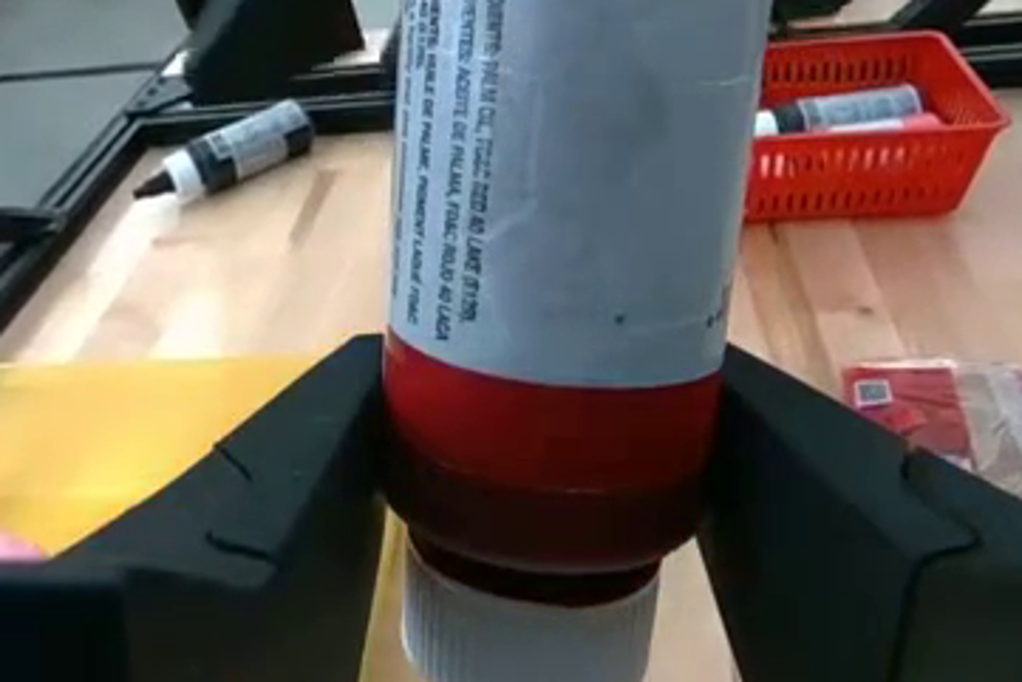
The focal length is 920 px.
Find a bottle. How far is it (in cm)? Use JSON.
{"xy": [595, 114], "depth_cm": 7.3}
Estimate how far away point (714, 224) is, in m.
0.079
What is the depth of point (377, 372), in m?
0.092
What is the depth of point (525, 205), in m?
0.075
